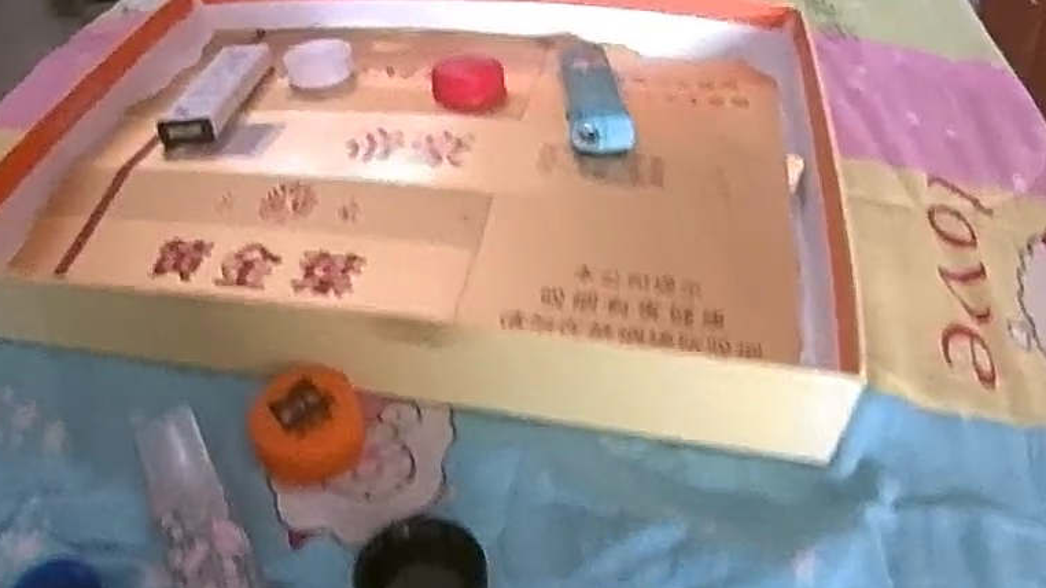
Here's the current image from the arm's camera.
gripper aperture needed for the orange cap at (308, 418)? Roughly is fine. 30 mm
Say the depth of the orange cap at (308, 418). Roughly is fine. 218 mm
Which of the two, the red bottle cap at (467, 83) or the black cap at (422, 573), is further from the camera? the red bottle cap
